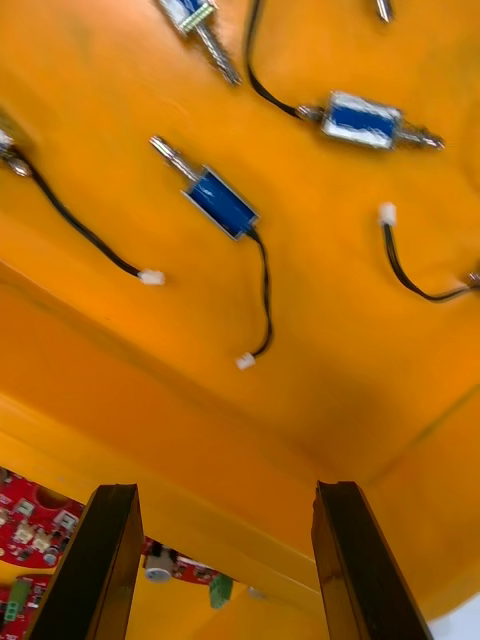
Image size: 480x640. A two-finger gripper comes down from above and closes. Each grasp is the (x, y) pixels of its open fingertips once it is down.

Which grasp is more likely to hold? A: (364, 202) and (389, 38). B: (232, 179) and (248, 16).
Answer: A

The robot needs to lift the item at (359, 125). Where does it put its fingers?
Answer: [[356, 175], [385, 74]]

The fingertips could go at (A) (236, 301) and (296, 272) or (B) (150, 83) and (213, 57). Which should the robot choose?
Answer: A

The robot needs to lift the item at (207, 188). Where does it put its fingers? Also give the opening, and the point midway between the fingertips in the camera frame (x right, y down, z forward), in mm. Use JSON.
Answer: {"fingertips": [[213, 253], [284, 219]], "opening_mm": 35, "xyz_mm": [8, -33, 175]}

